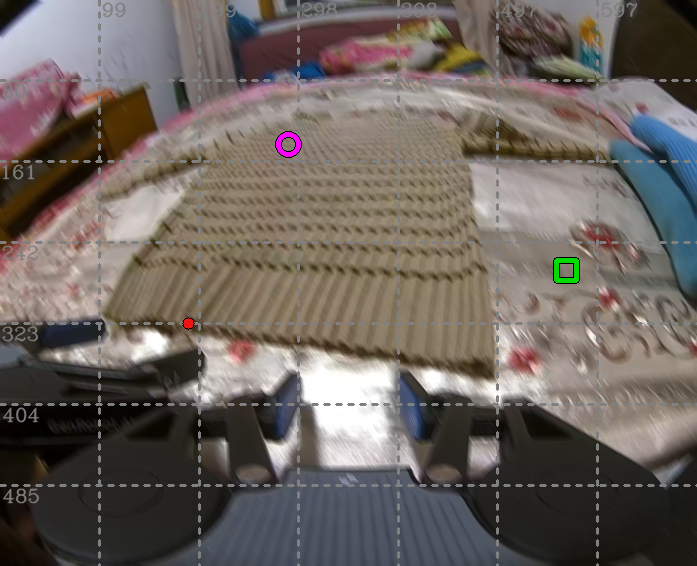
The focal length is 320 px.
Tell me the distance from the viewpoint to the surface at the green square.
222 mm.

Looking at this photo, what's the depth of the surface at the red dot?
226 mm.

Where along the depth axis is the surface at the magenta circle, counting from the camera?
459 mm.

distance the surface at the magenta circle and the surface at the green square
421 mm.

